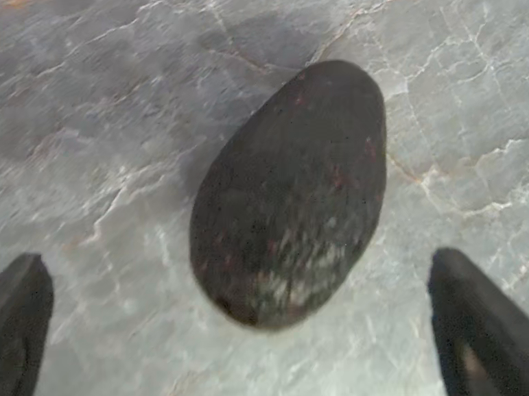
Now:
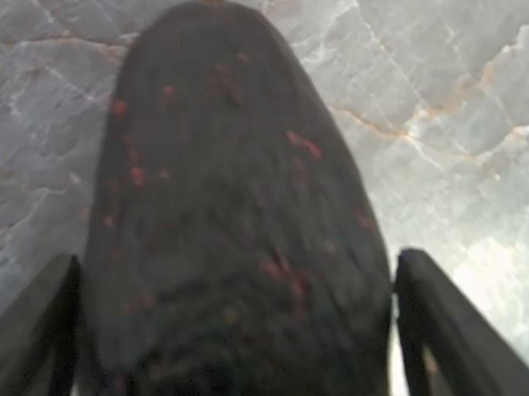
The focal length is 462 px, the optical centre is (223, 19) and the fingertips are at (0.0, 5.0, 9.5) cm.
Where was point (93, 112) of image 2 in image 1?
[240, 102]
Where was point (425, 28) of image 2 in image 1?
[446, 119]
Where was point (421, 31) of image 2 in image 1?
[444, 120]
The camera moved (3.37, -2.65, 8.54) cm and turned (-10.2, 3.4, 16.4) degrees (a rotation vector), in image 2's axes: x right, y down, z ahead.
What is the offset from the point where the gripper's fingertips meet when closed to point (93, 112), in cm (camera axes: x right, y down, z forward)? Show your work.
Match in image 1: (240, 102)
Lens distortion: small
Corrected for the turn = (240, 102) rotated by (10.2, -3.4, -16.4) degrees = (224, 16)
Disparity in x = 224 − 93 = 131 px
Pixels from centre = 224 − 223 = 1 px
Depth = (focal length × move right − pixels from centre × move ahead) ÷ disparity = (462 × 3.37 − 1 × 8.54) ÷ 131 = (1556.94 − 8.54) ÷ 131 = 1548.4 ÷ 131 = 11.8 cm
Right of the camera ≈ -3.3 cm
Down from the camera ≈ 2.2 cm
From the fingertips = (right, down, depth) − fingertips = (-3.3, 2.2, 11.8) − (0.0, 5.0, 9.5) = (-3.3, -2.8, 2.3) cm
Between the fingers? no
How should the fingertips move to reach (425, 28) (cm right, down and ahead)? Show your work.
Match in image 1: (446, 119)
Lens distortion: small, but non-square pixels can throw off triangulation
Depth ≈ 13.6 cm
Right of the camera = (x − centre x) × depth ÷ focal length = (425 − 223) × 13.6 ÷ 462 = 5.9 cm
Down from the camera = (y − centre y) × depth ÷ focal length = (28 − 19) × 13.6 ÷ 462 = 0.3 cm
From the fingertips = (right, down, depth) − fingertips = (5.9, 0.3, 13.6) − (0.0, 5.0, 9.5) = (5.9, -4.7, 4.1) cm
Between the fingers? no
